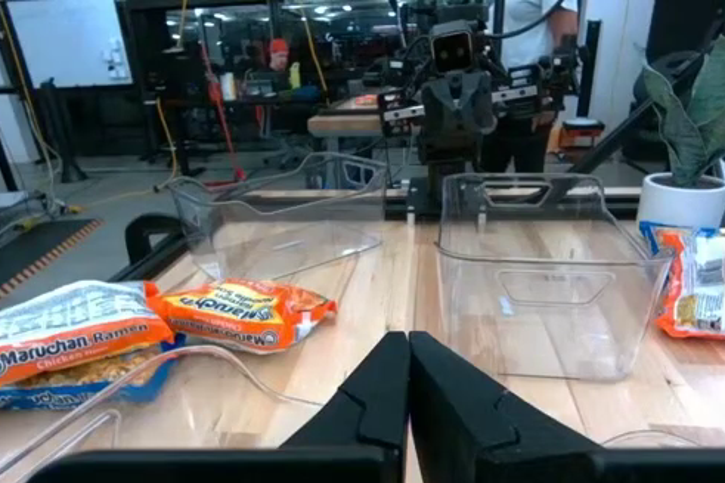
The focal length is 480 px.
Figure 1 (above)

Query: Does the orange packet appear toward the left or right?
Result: left
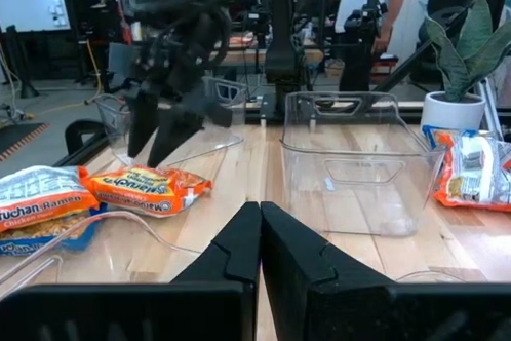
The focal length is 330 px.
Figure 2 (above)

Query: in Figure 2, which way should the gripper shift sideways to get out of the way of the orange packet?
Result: left
